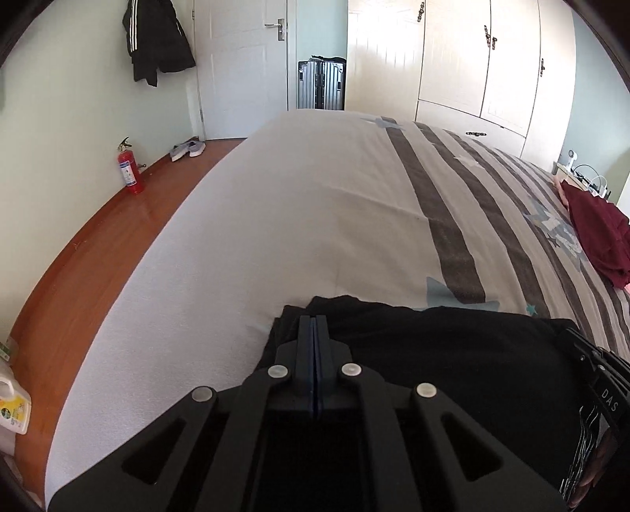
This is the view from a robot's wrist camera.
(1) How much distance separates the camera from the black garment near (x=453, y=355)?
Solution: about 12.6 cm
(2) Quick one: depth of pixel (x=373, y=202)?
Solution: about 26.1 cm
(3) distance camera the bed near (x=315, y=221)
Solution: about 23.4 cm
(4) Compared with pixel (x=328, y=238), is the fire extinguisher near (x=130, y=171) farther from the camera? Return a boolean.
Solution: true
(5) How far back from the lens is the suitcase near (x=323, y=85)?
Solution: about 112.8 cm
